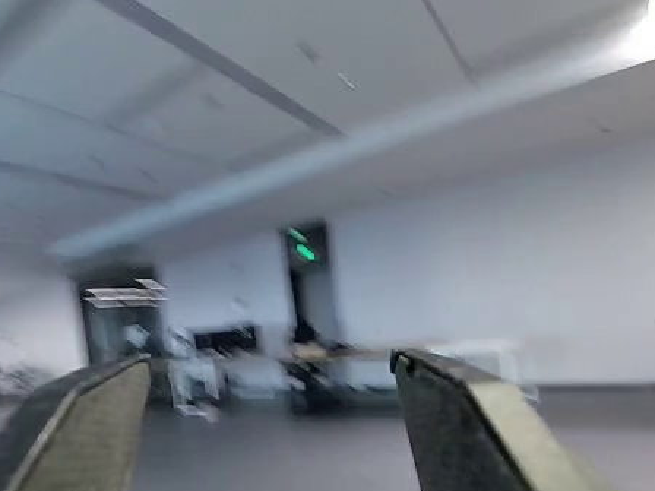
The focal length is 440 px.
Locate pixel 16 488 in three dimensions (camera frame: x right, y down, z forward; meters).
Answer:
(-0.038, 0.030, 0.048)

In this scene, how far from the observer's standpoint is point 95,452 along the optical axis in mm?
65

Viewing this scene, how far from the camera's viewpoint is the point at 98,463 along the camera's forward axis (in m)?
0.07

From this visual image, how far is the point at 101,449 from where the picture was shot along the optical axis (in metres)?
0.07

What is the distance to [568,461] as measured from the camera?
0.205 feet

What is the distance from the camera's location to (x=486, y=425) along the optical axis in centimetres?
6.5

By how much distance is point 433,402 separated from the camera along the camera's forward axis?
79 millimetres

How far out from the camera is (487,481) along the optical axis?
0.06m

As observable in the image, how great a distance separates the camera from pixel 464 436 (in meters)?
0.07

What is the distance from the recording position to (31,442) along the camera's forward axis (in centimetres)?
5.5
